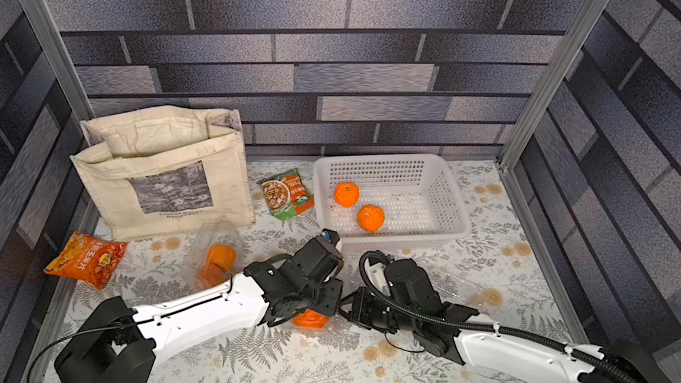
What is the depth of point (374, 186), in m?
1.135
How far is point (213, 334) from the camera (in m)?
0.531
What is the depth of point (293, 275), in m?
0.649
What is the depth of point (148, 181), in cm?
90.7
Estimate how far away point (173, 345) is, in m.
0.475
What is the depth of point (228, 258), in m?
0.946
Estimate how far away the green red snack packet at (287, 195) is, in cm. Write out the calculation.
Opposite edges: (277, 175), (297, 215)
True span ≈ 12.6 cm
Apparent span = √((297 - 277)² + (215 - 175)²) = 45 px
Focal length ≈ 420 px
Depth = focal length · true span / apparent span = 420 · 12.6 / 45 = 117.6 cm
